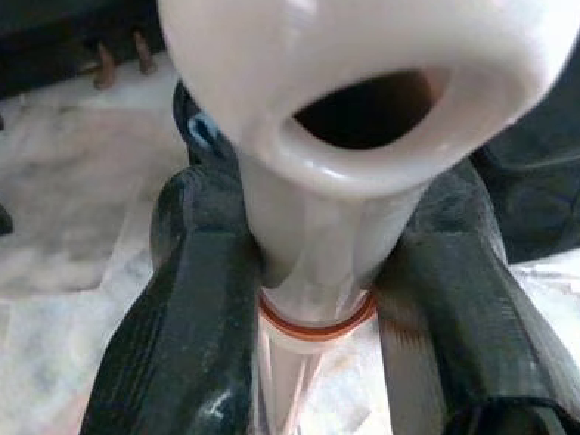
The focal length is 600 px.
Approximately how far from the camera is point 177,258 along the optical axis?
0.070 metres

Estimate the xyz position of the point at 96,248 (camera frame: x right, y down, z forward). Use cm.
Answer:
(-30.1, 4.7, 91.9)

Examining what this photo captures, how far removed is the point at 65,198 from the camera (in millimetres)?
977

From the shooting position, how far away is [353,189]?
6.4 cm

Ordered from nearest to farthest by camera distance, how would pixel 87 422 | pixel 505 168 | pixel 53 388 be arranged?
pixel 87 422 → pixel 505 168 → pixel 53 388

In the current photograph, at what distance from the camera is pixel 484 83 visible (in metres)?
0.062

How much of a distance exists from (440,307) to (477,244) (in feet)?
0.039

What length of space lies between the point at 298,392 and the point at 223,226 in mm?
99

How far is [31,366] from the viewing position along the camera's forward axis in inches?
32.33

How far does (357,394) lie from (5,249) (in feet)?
1.915

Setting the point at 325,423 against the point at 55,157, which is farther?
the point at 55,157

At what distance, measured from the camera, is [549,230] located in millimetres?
798

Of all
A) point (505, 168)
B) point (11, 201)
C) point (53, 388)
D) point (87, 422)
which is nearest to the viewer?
point (87, 422)

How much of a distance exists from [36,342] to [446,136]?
883 mm

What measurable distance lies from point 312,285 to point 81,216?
0.933 metres

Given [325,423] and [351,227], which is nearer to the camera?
[351,227]

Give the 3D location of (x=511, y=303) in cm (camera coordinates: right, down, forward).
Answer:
(2.4, 0.9, 6.5)

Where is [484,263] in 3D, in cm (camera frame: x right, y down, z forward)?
(2.2, 0.5, 6.9)

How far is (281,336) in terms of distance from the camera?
0.108 meters

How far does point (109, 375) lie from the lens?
2.40 inches

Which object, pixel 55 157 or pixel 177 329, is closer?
pixel 177 329

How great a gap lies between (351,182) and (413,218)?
0.063 feet

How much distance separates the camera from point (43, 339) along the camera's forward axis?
84.1 cm
